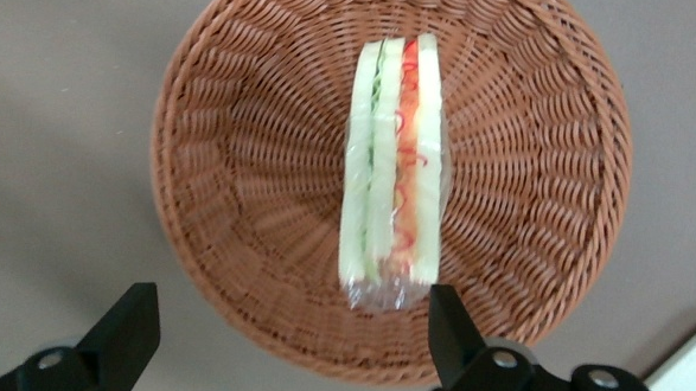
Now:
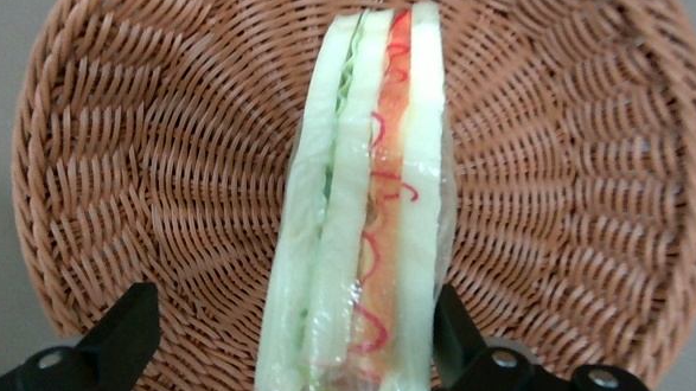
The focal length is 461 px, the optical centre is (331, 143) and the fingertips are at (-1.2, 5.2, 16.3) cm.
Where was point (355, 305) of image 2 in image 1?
[394, 225]
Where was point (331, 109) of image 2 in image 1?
[368, 110]
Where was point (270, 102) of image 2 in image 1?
[320, 102]
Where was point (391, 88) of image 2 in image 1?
[407, 94]
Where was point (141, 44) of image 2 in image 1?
[231, 65]
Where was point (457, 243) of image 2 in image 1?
[454, 198]
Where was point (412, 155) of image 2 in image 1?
[422, 138]
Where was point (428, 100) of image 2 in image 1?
[431, 101]
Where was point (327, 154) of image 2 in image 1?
[369, 139]
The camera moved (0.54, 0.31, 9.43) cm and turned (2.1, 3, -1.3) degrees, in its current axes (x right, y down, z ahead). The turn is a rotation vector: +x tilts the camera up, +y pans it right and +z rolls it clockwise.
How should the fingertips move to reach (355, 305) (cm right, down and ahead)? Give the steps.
Same point in image 1: (394, 225)
Lens distortion: small
With the camera's turn undone = (394, 225) rotated by (-2.1, -3, 1.3) degrees = (368, 243)
Parallax in y = 243 - 305 = -62 px
Pixels from centre = 243 - 143 = 100 px
Depth = (focal length * move down - pixels from centre * move ahead) / parallax = (461 * 0.31 - 100 * 9.43) / (-62) = (142.91 - 943) / (-62) = -800.09 / (-62) = 12.9 cm
Right of the camera = (x - centre x) * depth / focal length = (355 - 331) * 12.9 / 461 = 0.7 cm
Down from the camera = (y - centre y) * depth / focal length = (305 - 143) * 12.9 / 461 = 4.5 cm
From the fingertips = (right, down, depth) - fingertips = (0.7, 4.5, 12.9) - (-1.2, 5.2, 16.3) = (1.9, -0.7, -3.4) cm
If I closed now, would that point be between the fingertips? maybe
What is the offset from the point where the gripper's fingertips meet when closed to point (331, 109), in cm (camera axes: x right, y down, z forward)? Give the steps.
Same point in image 1: (368, 110)
Lens distortion: small
With the camera's turn undone = (368, 110) rotated by (-2.1, -3, 1.3) degrees = (344, 128)
Parallax in y = 128 - 109 = 19 px
Pixels from centre = 128 - 143 = -15 px
Depth = (focal length * move down - pixels from centre * move ahead) / parallax = (461 * 0.31 - (-15) * 9.43) / 19 = (142.91 - (-141.45)) / 19 = 284.36 / 19 = 15.0 cm
Right of the camera = (x - centre x) * depth / focal length = (331 - 331) * 15.0 / 461 = 0.0 cm
Down from the camera = (y - centre y) * depth / focal length = (109 - 143) * 15.0 / 461 = -1.1 cm
From the fingertips = (right, down, depth) - fingertips = (0.0, -1.1, 15.0) - (-1.2, 5.2, 16.3) = (1.2, -6.3, -1.3) cm
If I closed now, would that point be between the fingertips? no
